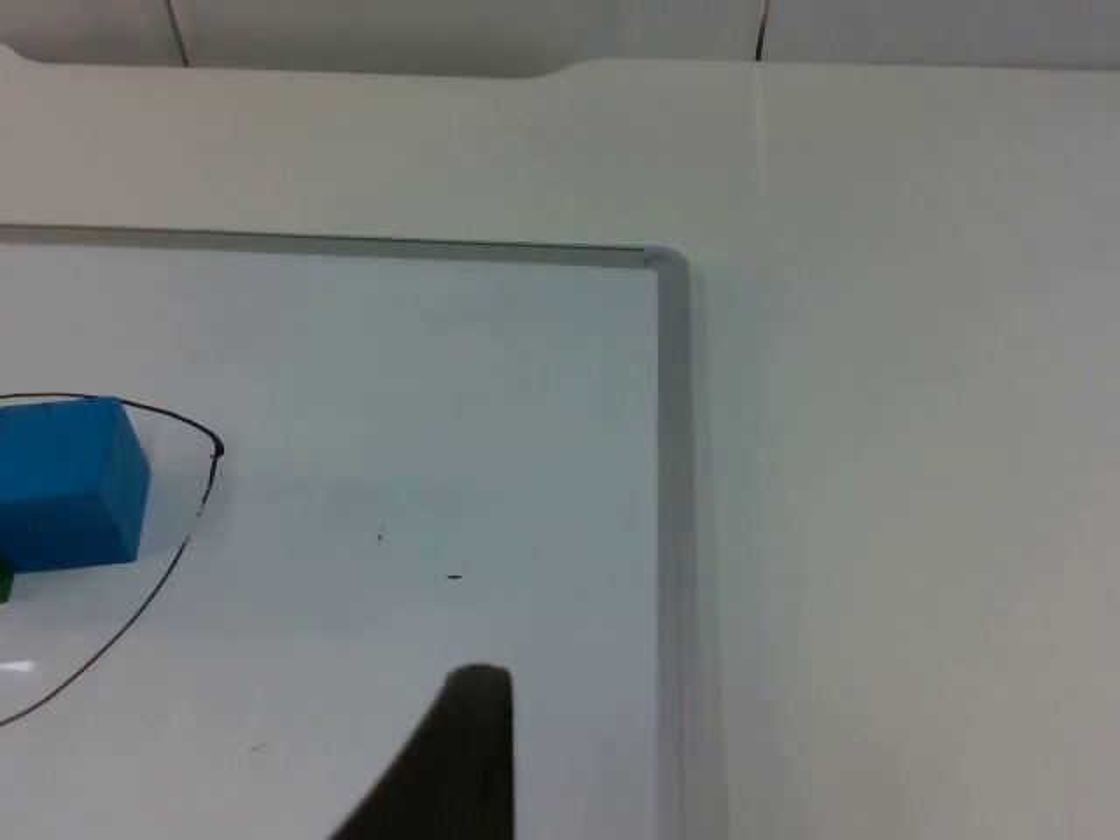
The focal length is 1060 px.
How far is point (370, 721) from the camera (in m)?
0.40
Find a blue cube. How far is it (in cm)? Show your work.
Pixel: (76, 473)
Opposite edges: (75, 401), (75, 567)
Apparent span = 567 - 401 = 166 px
True span ~ 6.8 cm
Depth = focal length * true span / apparent span = 1060 * 6.8 / 166 = 43.4 cm
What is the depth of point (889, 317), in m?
0.55
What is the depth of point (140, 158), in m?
0.64
